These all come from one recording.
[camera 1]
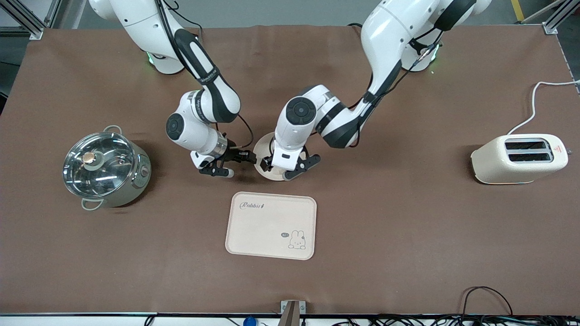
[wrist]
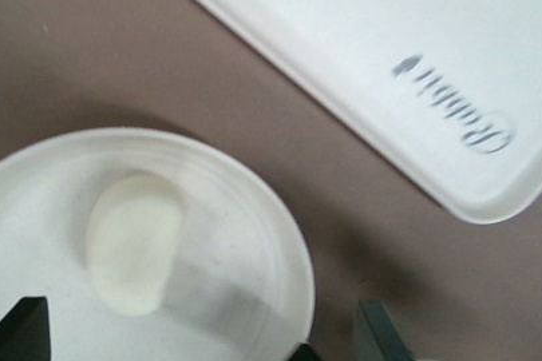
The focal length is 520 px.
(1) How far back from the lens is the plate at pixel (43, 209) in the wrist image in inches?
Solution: 10.0
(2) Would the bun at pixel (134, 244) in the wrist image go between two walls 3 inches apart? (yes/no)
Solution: Yes
